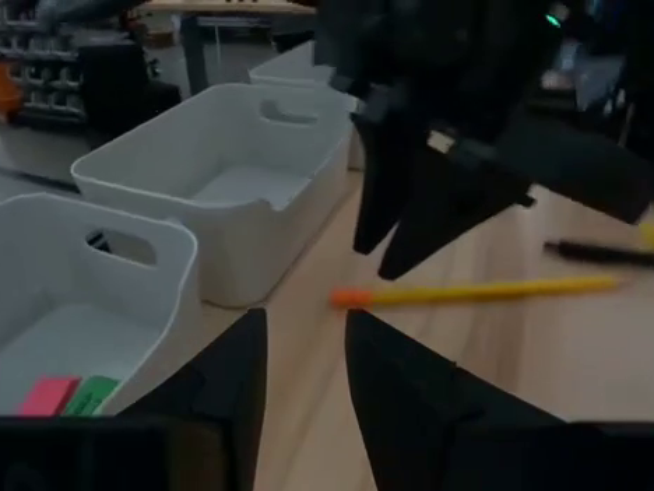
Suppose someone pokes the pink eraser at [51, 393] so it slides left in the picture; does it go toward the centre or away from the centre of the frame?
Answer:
away from the centre
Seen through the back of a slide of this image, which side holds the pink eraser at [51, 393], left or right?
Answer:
right
